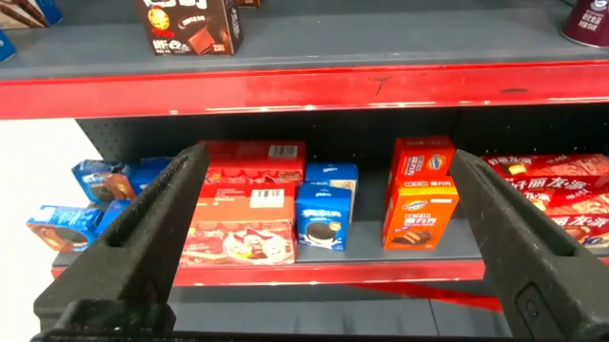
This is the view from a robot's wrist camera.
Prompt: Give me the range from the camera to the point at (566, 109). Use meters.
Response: 0.65 meters.

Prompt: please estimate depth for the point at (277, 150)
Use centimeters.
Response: Depth: 63 centimeters.

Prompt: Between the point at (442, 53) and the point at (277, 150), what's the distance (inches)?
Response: I get 15 inches.

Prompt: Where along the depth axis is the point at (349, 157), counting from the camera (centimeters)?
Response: About 77 centimeters.

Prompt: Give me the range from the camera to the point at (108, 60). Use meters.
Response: Roughly 0.33 meters.

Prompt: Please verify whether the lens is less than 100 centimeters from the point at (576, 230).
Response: Yes

